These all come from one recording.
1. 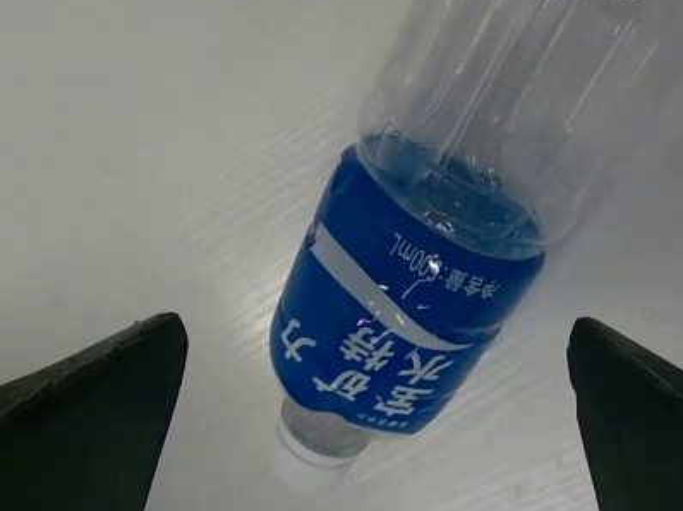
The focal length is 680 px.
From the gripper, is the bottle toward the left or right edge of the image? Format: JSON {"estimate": "right"}
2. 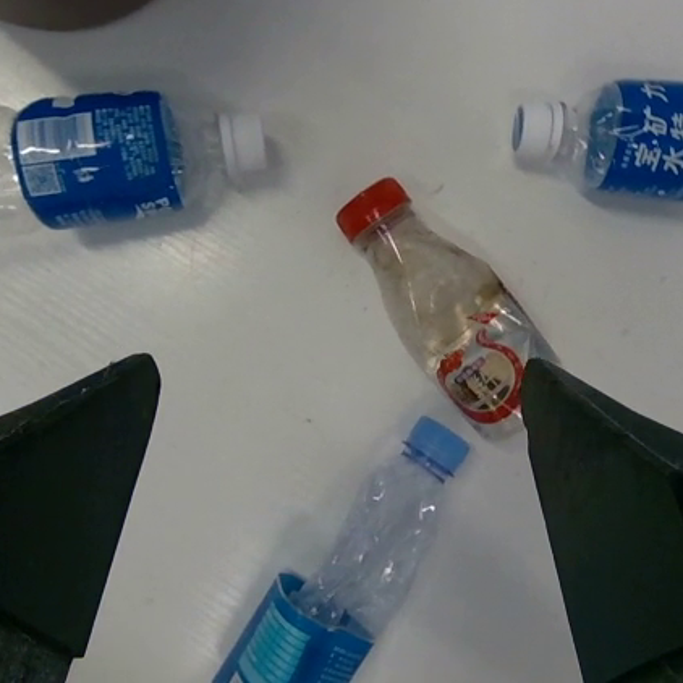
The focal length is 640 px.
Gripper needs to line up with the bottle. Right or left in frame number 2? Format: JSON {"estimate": "right"}
